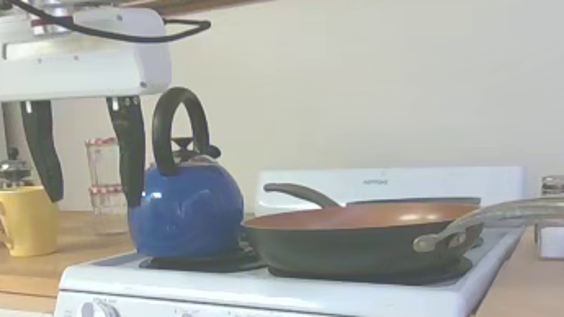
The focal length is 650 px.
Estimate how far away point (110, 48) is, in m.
0.546
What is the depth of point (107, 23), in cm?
54.0
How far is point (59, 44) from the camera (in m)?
0.575
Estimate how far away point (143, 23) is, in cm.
53.1
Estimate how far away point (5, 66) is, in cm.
61.0
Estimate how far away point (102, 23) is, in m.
0.542
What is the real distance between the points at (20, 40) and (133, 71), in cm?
13.6
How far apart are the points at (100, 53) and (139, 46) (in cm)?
4.6
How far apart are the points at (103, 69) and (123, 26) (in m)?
0.045
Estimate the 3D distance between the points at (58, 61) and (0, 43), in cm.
7.3
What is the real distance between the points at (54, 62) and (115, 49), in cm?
7.2
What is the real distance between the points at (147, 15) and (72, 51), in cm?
7.9
